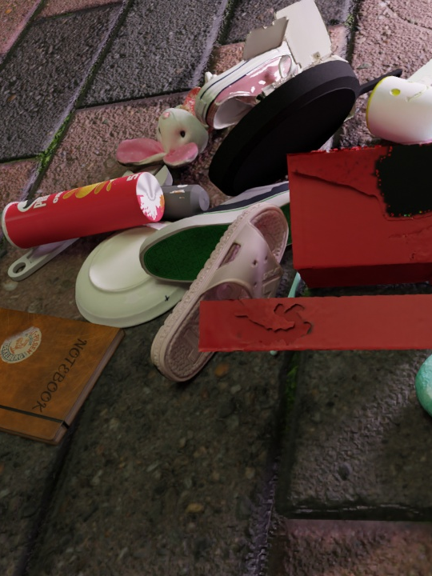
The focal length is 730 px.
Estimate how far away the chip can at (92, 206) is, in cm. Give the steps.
Edges: (2, 229), (162, 194)
Physical size parallel to the image plane ~ 22.4 cm
Size in pixels = sqrt((162 - 2)**2 + (229 - 194)**2) = 164 px
Depth = focal length * physical size / size in pixels = 730 * 22.4 / 164 = 99.7 cm
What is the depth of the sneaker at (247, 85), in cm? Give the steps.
Edges: (197, 118), (287, 44)
Physical size parallel to the image plane ~ 17.0 cm
Size in pixels = sqrt((287 - 197)**2 + (118 - 44)**2) = 117 px
Depth = focal length * physical size / size in pixels = 730 * 17.0 / 117 = 106.1 cm
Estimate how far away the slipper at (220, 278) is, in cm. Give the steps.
Edges: (280, 208), (166, 377)
Physical size parallel to the image plane ~ 23.4 cm
Size in pixels = sqrt((280 - 166)**2 + (377 - 208)**2) = 204 px
Depth = focal length * physical size / size in pixels = 730 * 23.4 / 204 = 83.7 cm
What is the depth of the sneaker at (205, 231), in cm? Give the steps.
Edges: (143, 269), (289, 191)
Physical size parallel to the image plane ~ 21.0 cm
Size in pixels = sqrt((289 - 143)**2 + (269 - 191)**2) = 166 px
Depth = focal length * physical size / size in pixels = 730 * 21.0 / 166 = 92.3 cm
